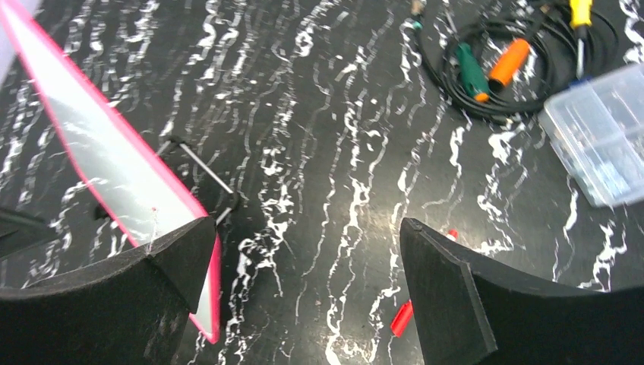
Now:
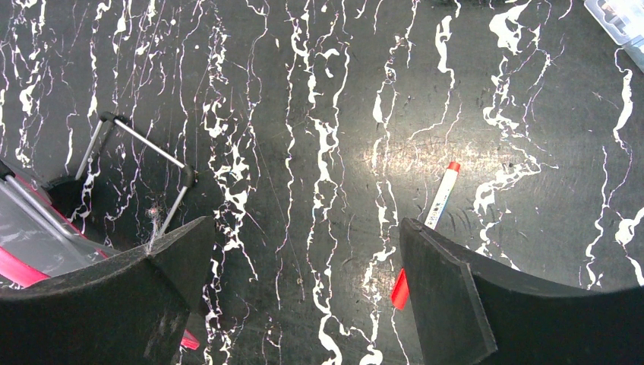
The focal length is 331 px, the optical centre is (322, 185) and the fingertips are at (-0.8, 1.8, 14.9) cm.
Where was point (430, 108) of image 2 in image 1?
[440, 188]
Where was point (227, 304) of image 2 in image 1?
[250, 313]
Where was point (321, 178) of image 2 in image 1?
[350, 223]
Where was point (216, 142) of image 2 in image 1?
[269, 179]
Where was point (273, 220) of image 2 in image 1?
[304, 250]
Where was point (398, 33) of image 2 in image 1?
[425, 131]
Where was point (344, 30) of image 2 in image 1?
[387, 119]
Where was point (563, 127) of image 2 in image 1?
[531, 220]
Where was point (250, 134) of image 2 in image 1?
[299, 179]
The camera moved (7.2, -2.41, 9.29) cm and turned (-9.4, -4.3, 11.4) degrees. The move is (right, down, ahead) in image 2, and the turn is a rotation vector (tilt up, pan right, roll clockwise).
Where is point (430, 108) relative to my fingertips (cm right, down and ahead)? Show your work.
Same point in image 1: (440, 188)
Lens distortion: small
Without the rotation = (440, 188) rotated by (9.4, 4.3, -11.4) degrees = (464, 106)
Shift in x = 464 − 430 = 34 px
Pixels from centre = 464 − 322 = 142 px
Depth = (focal length × move right − pixels from centre × move ahead) / shift = (331 × 7.2 − 142 × 9.29) / 34 = (2383.2 − 1319.18) / 34 = 1064.02 / 34 = 31.3 cm
Right of the camera = (x − centre x) × depth / focal length = (430 − 322) × 31.3 / 331 = 10.2 cm
Down from the camera = (y − centre y) × depth / focal length = (108 − 185) × 31.3 / 331 = -7.3 cm
Offset = (right, down, depth) − fingertips = (10.2, -7.3, 31.3) − (-0.8, 1.8, 14.9) = (11.0, -9.1, 16.4) cm
Would closing now pinch that exact spot? no
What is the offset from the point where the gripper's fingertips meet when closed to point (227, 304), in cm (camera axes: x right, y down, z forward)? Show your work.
Same point in image 1: (250, 313)
Lens distortion: small
Without the rotation = (250, 313) rotated by (9.4, 4.3, -11.4) degrees = (298, 262)
Shift in x = 298 − 227 = 71 px
Pixels from centre = 298 − 322 = -24 px
Depth = (focal length × move right − pixels from centre × move ahead) / shift = (331 × 7.2 − (-24) × 9.29) / 71 = (2383.2 − (-222.96)) / 71 = 2606.16 / 71 = 36.7 cm
Right of the camera = (x − centre x) × depth / focal length = (227 − 322) × 36.7 / 331 = -10.5 cm
Down from the camera = (y − centre y) × depth / focal length = (304 − 185) × 36.7 / 331 = 13.2 cm
Offset = (right, down, depth) − fingertips = (-10.5, 13.2, 36.7) − (-0.8, 1.8, 14.9) = (-9.7, 11.4, 21.8) cm
Would closing now pinch that exact spot? no
